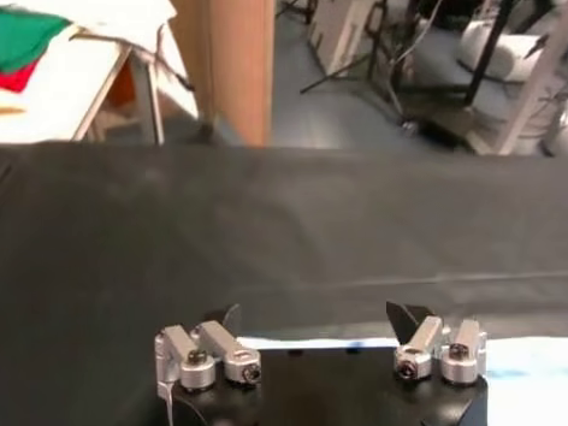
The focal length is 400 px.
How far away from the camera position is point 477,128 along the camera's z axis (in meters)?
2.003

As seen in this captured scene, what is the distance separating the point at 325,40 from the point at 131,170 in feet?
7.805

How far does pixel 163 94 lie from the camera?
0.917m

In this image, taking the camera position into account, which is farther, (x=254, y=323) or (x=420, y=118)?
(x=420, y=118)

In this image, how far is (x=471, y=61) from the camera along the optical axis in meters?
2.647

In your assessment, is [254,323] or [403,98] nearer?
[254,323]

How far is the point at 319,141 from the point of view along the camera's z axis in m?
1.873

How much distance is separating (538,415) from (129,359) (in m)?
0.233

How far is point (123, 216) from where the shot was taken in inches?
12.12

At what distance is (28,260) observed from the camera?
272 mm

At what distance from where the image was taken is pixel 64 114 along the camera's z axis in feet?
1.356

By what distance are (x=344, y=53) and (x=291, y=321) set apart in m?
2.273

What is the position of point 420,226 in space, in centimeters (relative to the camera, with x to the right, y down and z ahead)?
(11.2, 1.1, 32.0)

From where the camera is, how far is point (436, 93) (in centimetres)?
224.2

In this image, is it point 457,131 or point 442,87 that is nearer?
point 457,131

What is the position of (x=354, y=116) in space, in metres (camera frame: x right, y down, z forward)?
(0.369, -0.506, 2.062)

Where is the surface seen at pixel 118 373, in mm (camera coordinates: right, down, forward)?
(-92, 89, 221)

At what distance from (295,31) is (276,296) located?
9.701 feet

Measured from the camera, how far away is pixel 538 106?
2.270m

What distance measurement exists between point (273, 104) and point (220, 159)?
1818mm

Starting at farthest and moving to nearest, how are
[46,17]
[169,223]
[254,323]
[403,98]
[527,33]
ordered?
[527,33] > [403,98] > [46,17] > [169,223] > [254,323]

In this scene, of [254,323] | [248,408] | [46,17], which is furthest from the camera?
[46,17]

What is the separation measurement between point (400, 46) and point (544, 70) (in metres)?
0.732
